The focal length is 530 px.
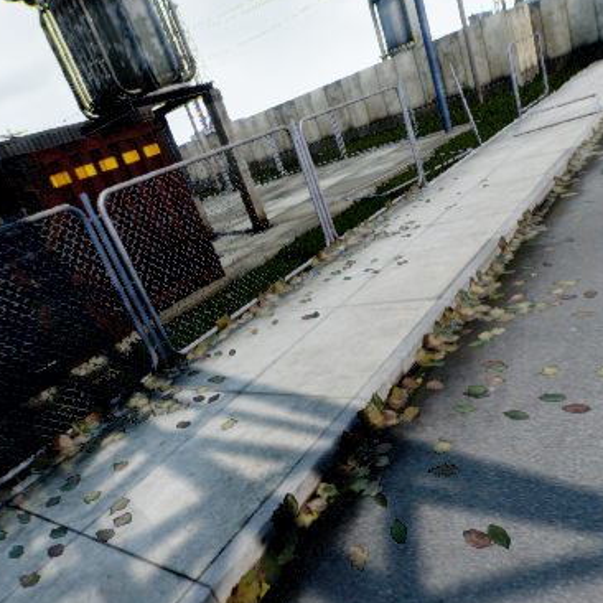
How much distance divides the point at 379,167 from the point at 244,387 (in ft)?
45.4

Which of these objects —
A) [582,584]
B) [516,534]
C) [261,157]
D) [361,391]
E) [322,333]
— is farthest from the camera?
[261,157]

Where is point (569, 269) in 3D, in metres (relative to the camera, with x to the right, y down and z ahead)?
(2.90, -0.33, 5.63)

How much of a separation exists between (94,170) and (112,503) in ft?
19.6

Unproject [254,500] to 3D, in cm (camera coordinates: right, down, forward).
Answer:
(-31, 135, 349)

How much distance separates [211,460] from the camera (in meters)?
4.16

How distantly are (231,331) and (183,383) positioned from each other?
127 cm

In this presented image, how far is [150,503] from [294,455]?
114 centimetres

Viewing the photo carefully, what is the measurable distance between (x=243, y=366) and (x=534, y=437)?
322 cm

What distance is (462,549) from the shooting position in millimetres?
2772

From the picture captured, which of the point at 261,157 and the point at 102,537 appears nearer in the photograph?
the point at 102,537

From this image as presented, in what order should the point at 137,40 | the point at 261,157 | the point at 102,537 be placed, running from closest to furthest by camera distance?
the point at 102,537 < the point at 137,40 < the point at 261,157

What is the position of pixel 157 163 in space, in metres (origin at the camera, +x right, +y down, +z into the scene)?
(-2.49, -2.36, 9.43)

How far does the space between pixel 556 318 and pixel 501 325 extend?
0.48 metres

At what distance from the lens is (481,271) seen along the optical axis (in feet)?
20.4

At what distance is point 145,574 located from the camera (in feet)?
10.5

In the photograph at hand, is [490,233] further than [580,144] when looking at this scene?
No

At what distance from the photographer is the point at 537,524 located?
2.75 meters

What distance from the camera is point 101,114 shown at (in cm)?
1277

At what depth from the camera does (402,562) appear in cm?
283

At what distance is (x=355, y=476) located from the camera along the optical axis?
366 cm

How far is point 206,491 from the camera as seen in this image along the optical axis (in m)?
3.78

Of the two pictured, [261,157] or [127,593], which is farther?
[261,157]
